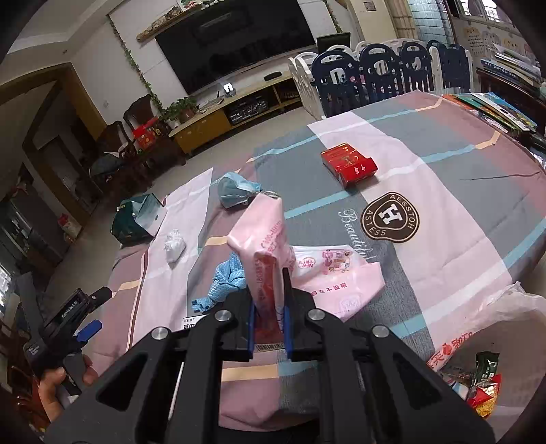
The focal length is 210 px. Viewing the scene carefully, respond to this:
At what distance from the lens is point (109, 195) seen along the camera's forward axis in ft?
7.413

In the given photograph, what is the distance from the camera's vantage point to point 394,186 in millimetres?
264

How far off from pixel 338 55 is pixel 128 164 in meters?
2.449

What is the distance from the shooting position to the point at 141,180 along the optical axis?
87.87 inches

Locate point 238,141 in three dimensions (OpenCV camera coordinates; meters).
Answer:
(-0.326, -0.807, 2.005)

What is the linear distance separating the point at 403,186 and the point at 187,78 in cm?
264.1

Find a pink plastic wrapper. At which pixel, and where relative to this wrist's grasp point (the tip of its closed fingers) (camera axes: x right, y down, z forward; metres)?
(266, 246), offset (-0.003, -0.026, -0.040)

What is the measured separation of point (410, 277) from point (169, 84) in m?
2.833

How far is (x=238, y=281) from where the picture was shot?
0.782ft

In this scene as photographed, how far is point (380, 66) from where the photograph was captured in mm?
1062

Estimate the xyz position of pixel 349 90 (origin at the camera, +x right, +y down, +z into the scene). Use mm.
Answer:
(566, -935, 1216)

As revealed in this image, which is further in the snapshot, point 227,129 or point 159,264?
point 227,129

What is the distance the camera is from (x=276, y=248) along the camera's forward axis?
0.093 m

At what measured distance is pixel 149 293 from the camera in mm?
314

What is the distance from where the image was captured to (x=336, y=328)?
0.068 m

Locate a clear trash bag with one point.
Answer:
[477,344]

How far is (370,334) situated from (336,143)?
404mm

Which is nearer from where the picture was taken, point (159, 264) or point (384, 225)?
point (384, 225)

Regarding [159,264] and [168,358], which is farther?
[159,264]
